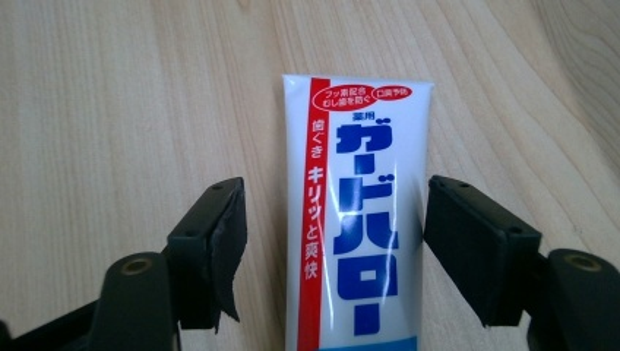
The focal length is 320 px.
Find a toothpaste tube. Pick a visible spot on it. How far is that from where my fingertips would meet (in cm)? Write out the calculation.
Where the fingertips would meet: at (334, 199), depth ≈ 11.2 cm
Toothpaste tube: at (356, 119), depth ≈ 11.6 cm
Ahead = object depth − fingertip depth = 11.6 − 11.2 = 0.4 cm
Right of the fingertips ≈ 0.8 cm
Down from the fingertips ≈ -2.9 cm
Straight-line distance = √(ahead² + right² + down²) = √(0.4² + 0.8² + (-2.9)²) = 3.0 cm
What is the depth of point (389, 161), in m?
0.110
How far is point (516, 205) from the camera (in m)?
0.130
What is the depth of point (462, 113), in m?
0.139
